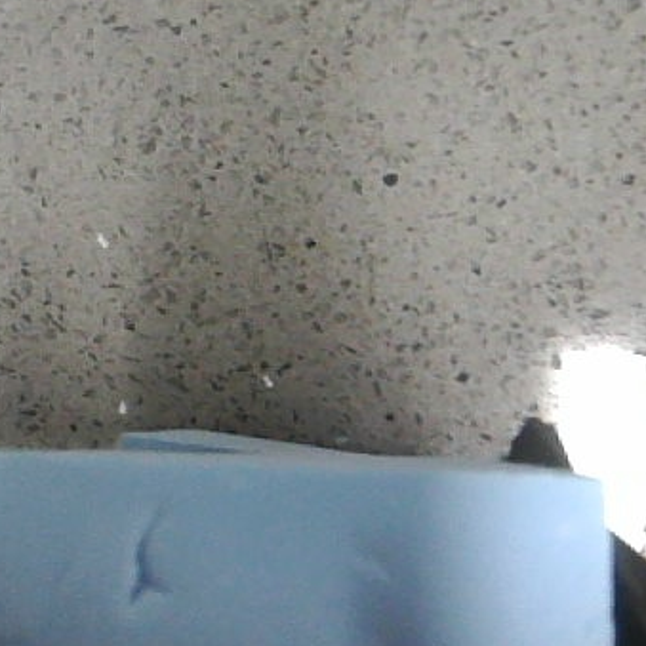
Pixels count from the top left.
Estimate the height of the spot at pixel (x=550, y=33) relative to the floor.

0.0 cm

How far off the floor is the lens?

20.6 cm

